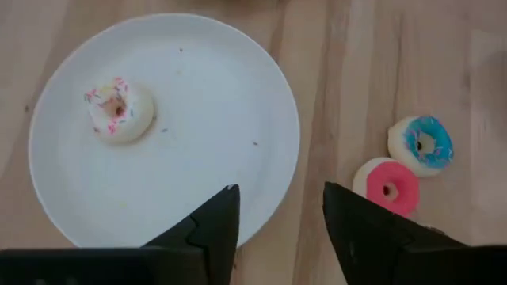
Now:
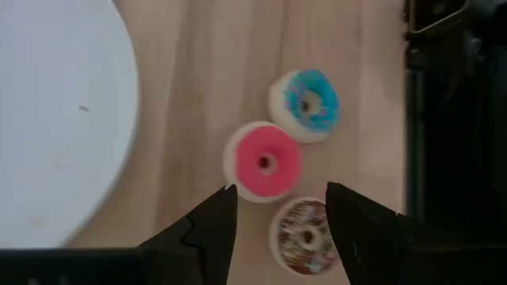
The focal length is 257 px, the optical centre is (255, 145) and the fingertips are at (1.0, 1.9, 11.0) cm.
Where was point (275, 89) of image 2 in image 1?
[394, 131]
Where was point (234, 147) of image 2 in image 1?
[364, 177]
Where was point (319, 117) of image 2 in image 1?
[434, 155]
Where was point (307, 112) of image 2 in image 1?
[422, 150]
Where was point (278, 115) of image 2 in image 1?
[398, 153]
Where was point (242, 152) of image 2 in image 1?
[371, 181]
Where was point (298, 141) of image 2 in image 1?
[416, 175]
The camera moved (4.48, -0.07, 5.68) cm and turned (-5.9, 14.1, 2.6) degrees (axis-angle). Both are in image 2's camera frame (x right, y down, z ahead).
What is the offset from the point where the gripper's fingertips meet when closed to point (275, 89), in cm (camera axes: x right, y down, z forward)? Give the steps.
Match in image 1: (394, 131)
Lens distortion: small
Without the rotation = (394, 131) rotated by (5.9, -14.1, -2.6) degrees = (320, 102)
Disparity in x = 320 - 275 = 45 px
Pixels from centre = 320 - 255 = 65 px
Depth = (focal length * move right - pixels from centre * move ahead) / disparity = (257 * 4.48 - 65 * 5.68) / 45 = (1151.36 - 369.2) / 45 = 782.16 / 45 = 17.4 cm
Right of the camera = (x - centre x) * depth / focal length = (275 - 255) * 17.4 / 257 = 1.4 cm
Down from the camera = (y - centre y) * depth / focal length = (89 - 145) * 17.4 / 257 = -3.8 cm
From the fingertips = (right, down, depth) - fingertips = (1.4, -3.8, 17.4) - (1.0, 1.9, 11.0) = (0.4, -5.7, 6.4) cm
Between the fingers? no
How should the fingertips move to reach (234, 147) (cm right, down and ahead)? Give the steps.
Match in image 1: (364, 177)
Lens distortion: small
Without the rotation = (364, 177) rotated by (5.9, -14.1, -2.6) degrees = (295, 146)
Disparity in x = 295 - 234 = 61 px
Pixels from centre = 295 - 255 = 40 px
Depth = (focal length * move right - pixels from centre * move ahead) / disparity = (257 * 4.48 - 40 * 5.68) / 61 = (1151.36 - 227.2) / 61 = 924.16 / 61 = 15.2 cm
Right of the camera = (x - centre x) * depth / focal length = (234 - 255) * 15.2 / 257 = -1.2 cm
Down from the camera = (y - centre y) * depth / focal length = (147 - 145) * 15.2 / 257 = 0.1 cm
From the fingertips = (right, down, depth) - fingertips = (-1.2, 0.1, 15.2) - (1.0, 1.9, 11.0) = (-2.2, -1.8, 4.2) cm
Between the fingers? no
